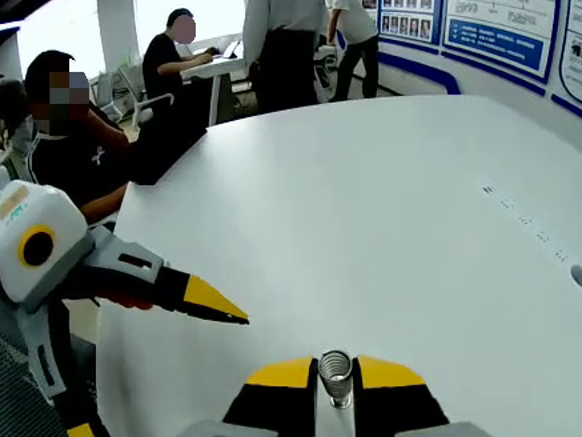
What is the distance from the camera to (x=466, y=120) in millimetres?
611

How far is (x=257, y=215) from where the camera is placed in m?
0.380

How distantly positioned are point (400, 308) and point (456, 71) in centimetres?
263.3

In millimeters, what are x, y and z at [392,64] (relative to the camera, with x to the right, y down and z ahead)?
(1134, -1855, 2836)

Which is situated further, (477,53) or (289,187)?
(477,53)

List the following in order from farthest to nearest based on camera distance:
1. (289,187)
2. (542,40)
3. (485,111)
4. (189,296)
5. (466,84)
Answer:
(466,84) → (542,40) → (485,111) → (289,187) → (189,296)

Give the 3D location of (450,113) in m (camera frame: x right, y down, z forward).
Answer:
(0.429, -0.296, 0.646)

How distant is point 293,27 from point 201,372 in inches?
59.38

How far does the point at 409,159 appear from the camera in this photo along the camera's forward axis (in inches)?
18.19

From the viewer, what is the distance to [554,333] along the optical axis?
18.1 cm

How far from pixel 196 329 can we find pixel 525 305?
35.3 centimetres

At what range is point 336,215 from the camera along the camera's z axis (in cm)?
36.3

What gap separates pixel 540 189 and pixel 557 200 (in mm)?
42

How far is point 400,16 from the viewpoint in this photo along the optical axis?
7.700 ft

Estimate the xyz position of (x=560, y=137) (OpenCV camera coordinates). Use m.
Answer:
(0.839, -0.274, 0.559)

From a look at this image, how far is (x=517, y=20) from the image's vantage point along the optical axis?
1.140 m

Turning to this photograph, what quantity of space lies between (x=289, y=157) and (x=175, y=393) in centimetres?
40.5

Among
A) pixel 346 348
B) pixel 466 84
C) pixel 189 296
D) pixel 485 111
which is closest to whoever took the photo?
pixel 189 296

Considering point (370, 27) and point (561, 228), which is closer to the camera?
point (561, 228)

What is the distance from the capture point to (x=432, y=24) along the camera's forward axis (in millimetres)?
1984

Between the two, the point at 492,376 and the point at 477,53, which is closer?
the point at 492,376

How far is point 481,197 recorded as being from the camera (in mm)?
363

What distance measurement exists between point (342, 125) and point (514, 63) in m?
1.956
